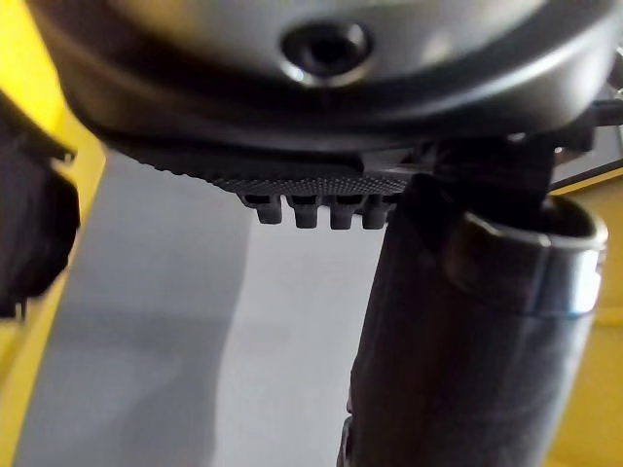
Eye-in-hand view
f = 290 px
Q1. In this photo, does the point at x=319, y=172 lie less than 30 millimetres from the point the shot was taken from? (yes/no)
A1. no

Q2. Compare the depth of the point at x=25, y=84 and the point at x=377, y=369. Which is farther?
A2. the point at x=25, y=84

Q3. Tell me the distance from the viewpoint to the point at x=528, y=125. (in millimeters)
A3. 43 millimetres

